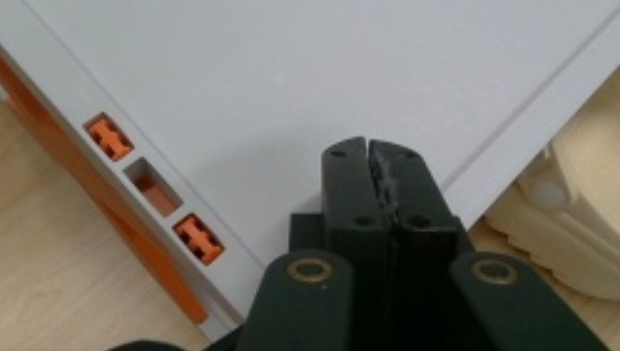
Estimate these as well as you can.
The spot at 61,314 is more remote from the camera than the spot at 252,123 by 0.136 m.
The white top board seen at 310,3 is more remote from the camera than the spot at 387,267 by 0.046 m.
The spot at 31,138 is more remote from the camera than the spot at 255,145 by 0.163 m.
